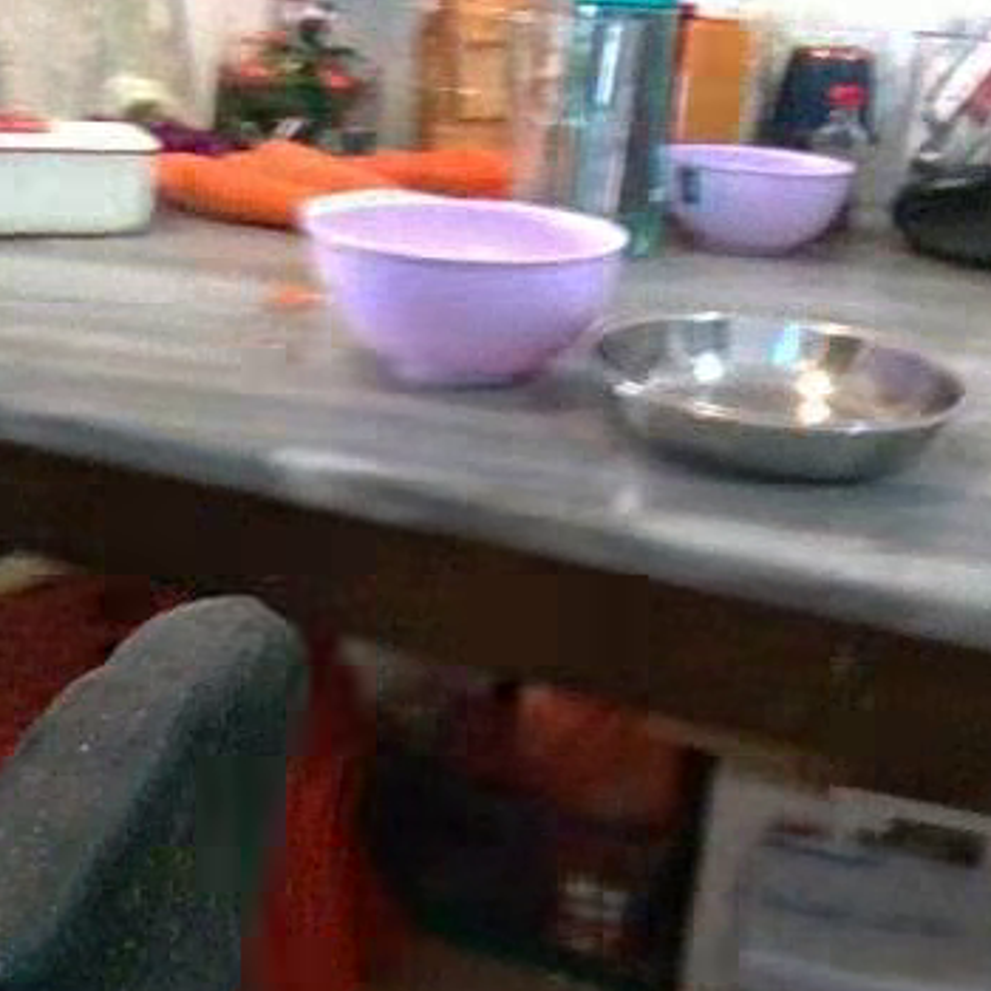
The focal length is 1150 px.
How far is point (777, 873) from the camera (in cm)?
89.2
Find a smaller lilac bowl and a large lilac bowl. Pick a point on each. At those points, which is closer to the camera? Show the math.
Smaller lilac bowl: at (757, 196), depth ~ 77.8 cm
Large lilac bowl: at (468, 281), depth ~ 44.6 cm
Comparison: 44.6 < 77.8
Answer: large lilac bowl
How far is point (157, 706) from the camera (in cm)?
7.6
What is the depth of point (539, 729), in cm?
105.6
